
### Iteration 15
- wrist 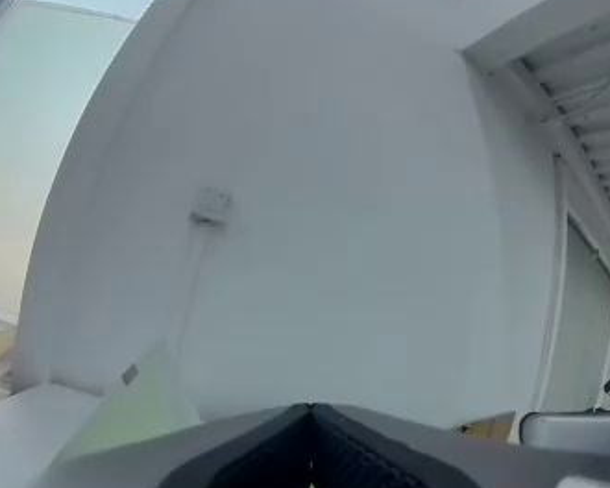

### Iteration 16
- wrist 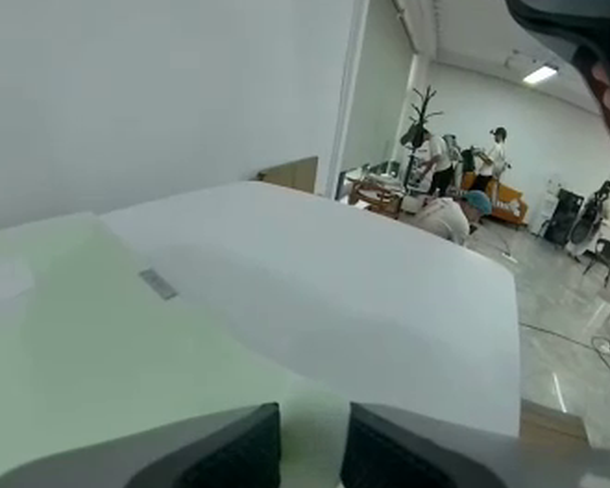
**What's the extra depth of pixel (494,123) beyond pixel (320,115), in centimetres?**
269.9

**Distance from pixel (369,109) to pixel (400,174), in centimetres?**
209.2

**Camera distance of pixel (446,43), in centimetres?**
385.6

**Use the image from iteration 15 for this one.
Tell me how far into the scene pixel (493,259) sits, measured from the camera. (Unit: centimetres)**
105.5

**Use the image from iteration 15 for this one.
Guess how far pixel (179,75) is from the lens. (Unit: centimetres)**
64.1

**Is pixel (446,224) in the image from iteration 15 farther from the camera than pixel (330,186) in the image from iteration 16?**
No

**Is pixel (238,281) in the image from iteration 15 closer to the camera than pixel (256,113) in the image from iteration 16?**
Yes

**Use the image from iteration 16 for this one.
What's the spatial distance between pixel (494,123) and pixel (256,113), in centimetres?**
490.2

